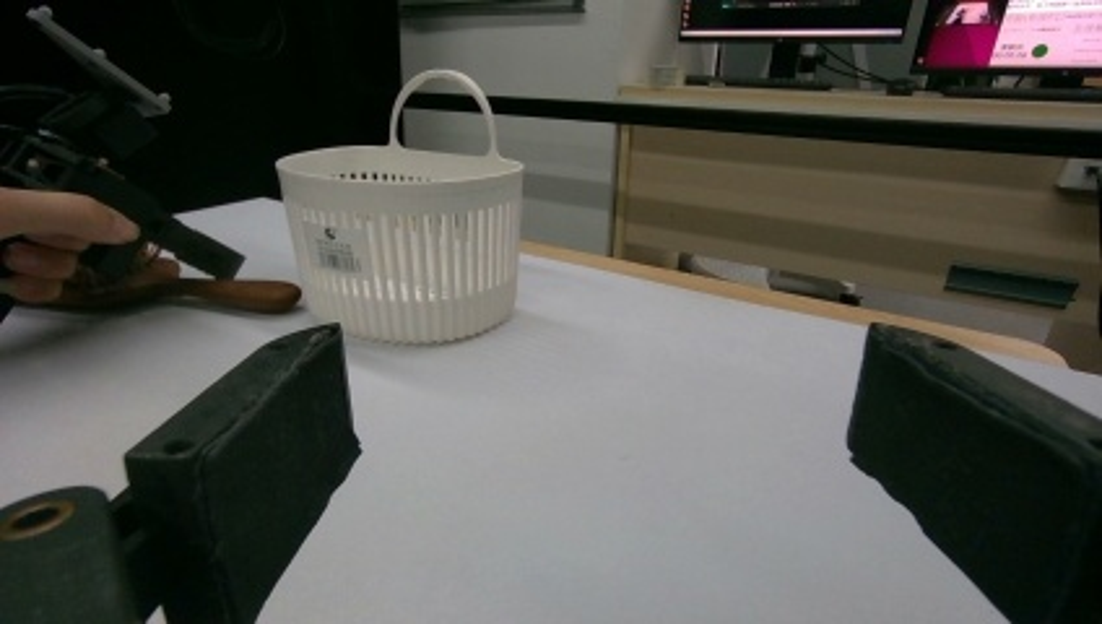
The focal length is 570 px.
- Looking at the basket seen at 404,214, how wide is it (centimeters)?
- Roughly 14.3 centimeters.
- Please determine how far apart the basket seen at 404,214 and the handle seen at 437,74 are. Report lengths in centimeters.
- Roughly 11.8 centimeters.
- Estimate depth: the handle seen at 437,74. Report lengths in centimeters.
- Roughly 36.6 centimeters.
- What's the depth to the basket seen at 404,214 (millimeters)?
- Roughly 307 millimeters.
